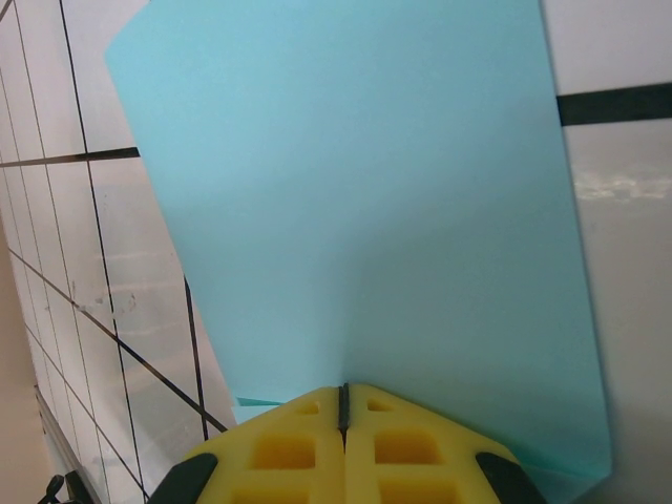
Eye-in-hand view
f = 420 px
> Compute the norm of the vector from point column 193, row 401 to point column 399, row 74.
A) 0.15 metres
B) 0.09 metres
A
> Q: distance between point column 369, row 27 and point column 88, row 404?
A) 0.63 metres
B) 0.12 metres
C) 0.21 metres
D) 0.37 metres
D
> what's the real distance point column 463, row 40 to point column 100, row 320
A) 0.49 metres
B) 0.26 metres
B
> I need to know: is point column 100, row 320 nearer the camera than point column 88, row 404 is?
A) Yes
B) No
A
> Point column 463, row 40 is how far from the camera?
A) 0.06 metres
B) 0.04 metres
C) 0.09 metres
A
> Report the depth value at point column 193, row 401.
A) 0.02 metres
B) 0.08 metres
C) 0.17 metres
D) 0.04 metres
C
